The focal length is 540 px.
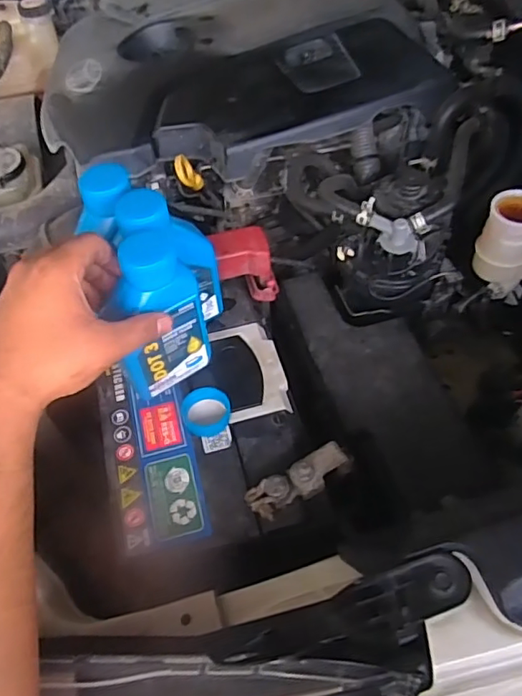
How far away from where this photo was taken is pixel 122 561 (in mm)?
379

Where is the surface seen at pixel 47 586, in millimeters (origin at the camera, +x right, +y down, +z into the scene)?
(-153, 172, 379)

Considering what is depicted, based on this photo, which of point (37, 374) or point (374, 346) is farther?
point (374, 346)

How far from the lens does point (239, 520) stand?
401 mm

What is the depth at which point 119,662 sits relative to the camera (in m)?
0.300

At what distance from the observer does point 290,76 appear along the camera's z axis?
60.8 cm

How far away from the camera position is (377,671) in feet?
0.898

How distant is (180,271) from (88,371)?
10.8 cm

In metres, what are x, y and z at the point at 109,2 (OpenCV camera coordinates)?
(-0.225, -0.507, 0.820)

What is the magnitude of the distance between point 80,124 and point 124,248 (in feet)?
1.179

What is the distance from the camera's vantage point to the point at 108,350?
348 millimetres

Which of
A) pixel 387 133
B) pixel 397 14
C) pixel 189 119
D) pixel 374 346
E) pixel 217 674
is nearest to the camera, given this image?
pixel 217 674

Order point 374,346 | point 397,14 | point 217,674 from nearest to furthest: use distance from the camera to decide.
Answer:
point 217,674 < point 374,346 < point 397,14

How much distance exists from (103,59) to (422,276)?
0.493m

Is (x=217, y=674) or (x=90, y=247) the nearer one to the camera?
(x=217, y=674)

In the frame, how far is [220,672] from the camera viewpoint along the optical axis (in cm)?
28.8

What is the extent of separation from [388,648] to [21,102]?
870 millimetres

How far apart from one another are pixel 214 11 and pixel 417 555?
0.712 meters

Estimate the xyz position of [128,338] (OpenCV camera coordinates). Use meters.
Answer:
(-0.088, -0.005, 0.356)

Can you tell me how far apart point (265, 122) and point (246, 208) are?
17.4cm

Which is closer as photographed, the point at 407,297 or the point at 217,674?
the point at 217,674

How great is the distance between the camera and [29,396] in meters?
0.321

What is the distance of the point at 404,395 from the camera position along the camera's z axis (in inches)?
19.03
